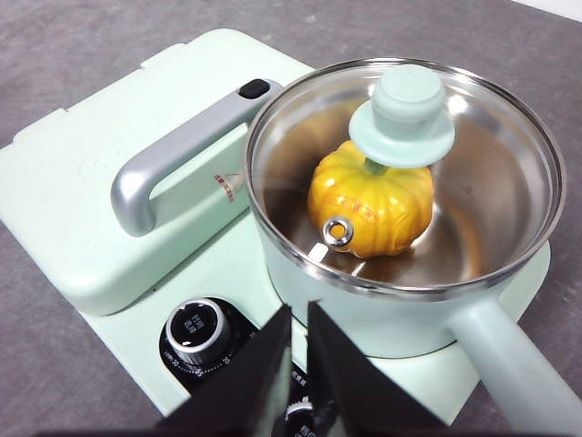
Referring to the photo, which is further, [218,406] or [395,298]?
[395,298]

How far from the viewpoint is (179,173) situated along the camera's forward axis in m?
0.285

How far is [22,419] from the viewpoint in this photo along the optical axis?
285mm

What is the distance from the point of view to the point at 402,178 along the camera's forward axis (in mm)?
251

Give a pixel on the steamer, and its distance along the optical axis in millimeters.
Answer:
[392,320], 192 millimeters

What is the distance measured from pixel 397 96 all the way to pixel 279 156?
92 millimetres

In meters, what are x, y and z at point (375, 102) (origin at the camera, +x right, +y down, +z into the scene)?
(0.037, -0.051, 0.182)

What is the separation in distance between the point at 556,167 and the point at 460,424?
173mm

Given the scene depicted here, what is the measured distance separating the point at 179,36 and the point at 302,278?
48.2 centimetres

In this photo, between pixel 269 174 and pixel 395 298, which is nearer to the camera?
pixel 395 298

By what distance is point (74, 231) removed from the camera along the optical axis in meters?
0.265

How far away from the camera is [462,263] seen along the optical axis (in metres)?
0.263

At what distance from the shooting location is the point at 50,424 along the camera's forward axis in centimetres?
28.2

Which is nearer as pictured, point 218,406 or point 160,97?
point 218,406

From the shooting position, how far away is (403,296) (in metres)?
0.171

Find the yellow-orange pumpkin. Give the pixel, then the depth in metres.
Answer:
[372,212], 0.245 metres

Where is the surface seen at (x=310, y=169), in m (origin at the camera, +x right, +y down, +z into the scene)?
(0.013, -0.032, 0.275)

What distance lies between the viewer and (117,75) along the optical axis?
51.4cm

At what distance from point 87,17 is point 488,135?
601 mm
